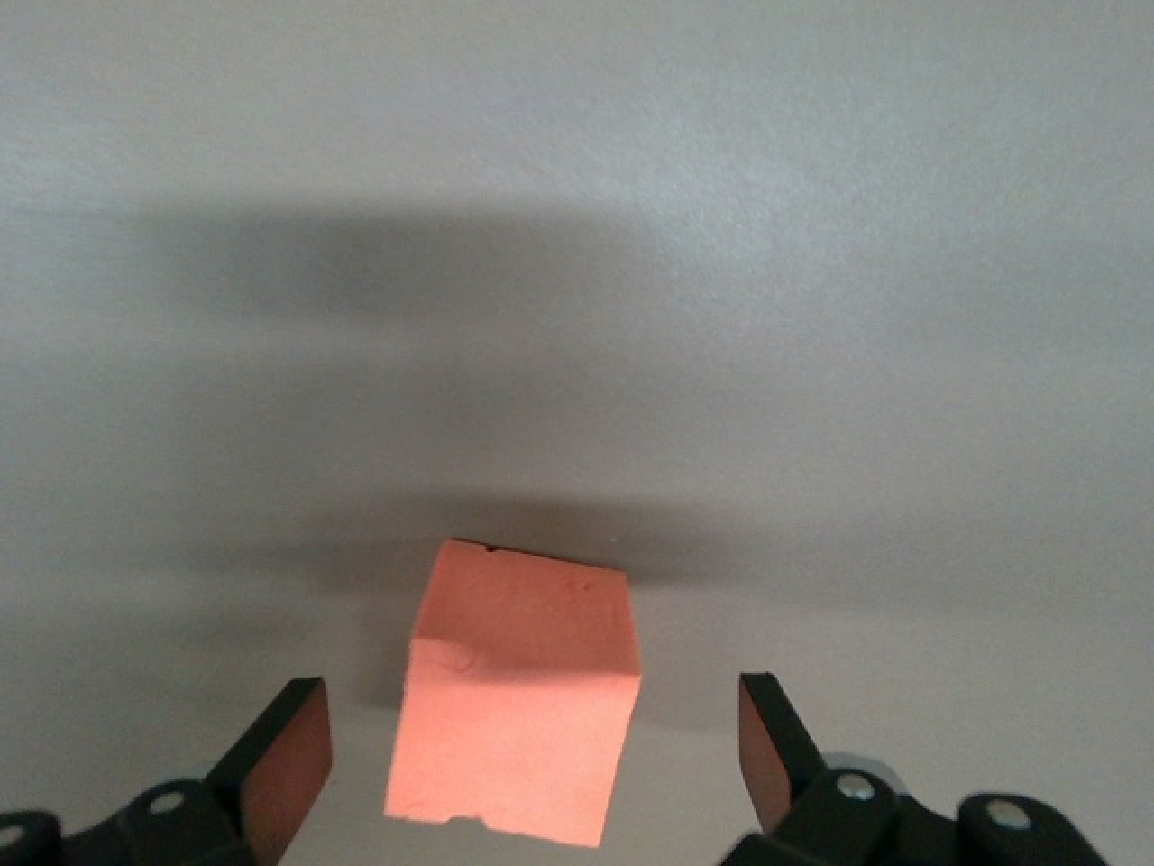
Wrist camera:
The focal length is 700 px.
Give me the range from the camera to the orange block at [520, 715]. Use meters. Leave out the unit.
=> 0.189
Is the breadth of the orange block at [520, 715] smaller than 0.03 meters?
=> no
